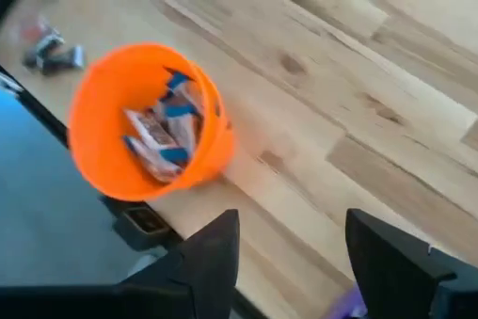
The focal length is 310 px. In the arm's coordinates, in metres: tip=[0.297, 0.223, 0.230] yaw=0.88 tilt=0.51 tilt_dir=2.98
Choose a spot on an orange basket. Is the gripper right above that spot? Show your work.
Orange basket: at (125, 79)
Where the gripper would land: (337, 202)
Gap right in the image ≈ -0.211 m
Gap up in the image ≈ 0.129 m
Image right, in the arm's axes = (cos(yaw), sin(yaw)) = (cos(0.88), sin(0.88)) = (0.637, 0.771)
Image up, in the arm's axes = (-sin(yaw), cos(yaw)) = (-0.771, 0.637)
Move = gap right × image right + gap up × image up = -0.211 × (0.637, 0.771) + 0.129 × (-0.771, 0.637) = (-0.234, -0.081) m
Goal = tip + move = (0.297, 0.223) + (-0.234, -0.081) = (0.063, 0.142) m
Distance to move = √((-0.234)² + (-0.081)²) = 0.248 m
Lined up (within 0.02 m)? 0.248 ≥ 0.02, so no
